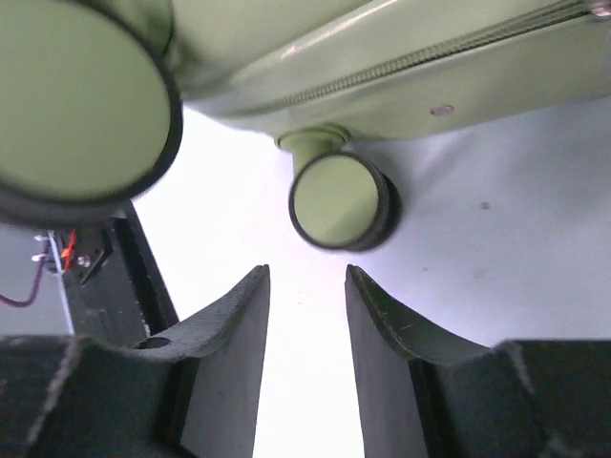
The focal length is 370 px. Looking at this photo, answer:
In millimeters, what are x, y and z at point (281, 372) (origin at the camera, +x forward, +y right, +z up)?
(260, -21, -102)

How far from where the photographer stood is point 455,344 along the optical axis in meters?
0.073

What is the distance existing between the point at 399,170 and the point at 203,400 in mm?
191

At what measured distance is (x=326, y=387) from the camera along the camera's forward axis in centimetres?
23.7

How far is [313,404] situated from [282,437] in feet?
0.122

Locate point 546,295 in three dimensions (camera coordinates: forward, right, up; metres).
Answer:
(0.176, 0.110, -0.033)

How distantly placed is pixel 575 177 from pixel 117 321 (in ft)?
1.311

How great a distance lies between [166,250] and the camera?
35.8 centimetres

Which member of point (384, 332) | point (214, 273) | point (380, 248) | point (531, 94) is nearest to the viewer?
point (384, 332)

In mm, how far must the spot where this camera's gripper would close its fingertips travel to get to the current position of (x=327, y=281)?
100

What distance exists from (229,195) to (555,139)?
0.230 meters

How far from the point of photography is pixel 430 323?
3.53 inches

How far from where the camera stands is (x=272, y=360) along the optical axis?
266mm

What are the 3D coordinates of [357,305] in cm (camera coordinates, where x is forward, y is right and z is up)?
(11.6, 1.4, -2.5)

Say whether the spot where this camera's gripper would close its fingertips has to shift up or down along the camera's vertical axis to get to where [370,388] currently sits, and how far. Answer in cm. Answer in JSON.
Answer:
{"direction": "down", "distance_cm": 2.4}

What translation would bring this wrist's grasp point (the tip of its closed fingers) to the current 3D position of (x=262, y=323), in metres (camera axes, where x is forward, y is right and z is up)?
(-0.024, -0.015, -0.016)

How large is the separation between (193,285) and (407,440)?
0.288 metres

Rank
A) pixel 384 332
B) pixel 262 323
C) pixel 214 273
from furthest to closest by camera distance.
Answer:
pixel 214 273 > pixel 262 323 > pixel 384 332

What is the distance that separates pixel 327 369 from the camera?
0.782 feet

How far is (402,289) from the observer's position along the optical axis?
0.216 metres

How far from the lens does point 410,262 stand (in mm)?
216

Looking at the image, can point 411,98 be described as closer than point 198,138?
Yes

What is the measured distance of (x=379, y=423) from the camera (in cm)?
8.1

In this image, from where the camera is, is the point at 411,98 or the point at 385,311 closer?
the point at 385,311

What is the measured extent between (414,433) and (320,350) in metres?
0.187

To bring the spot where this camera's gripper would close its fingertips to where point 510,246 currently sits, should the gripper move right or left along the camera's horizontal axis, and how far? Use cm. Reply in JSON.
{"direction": "right", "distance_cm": 10.0}
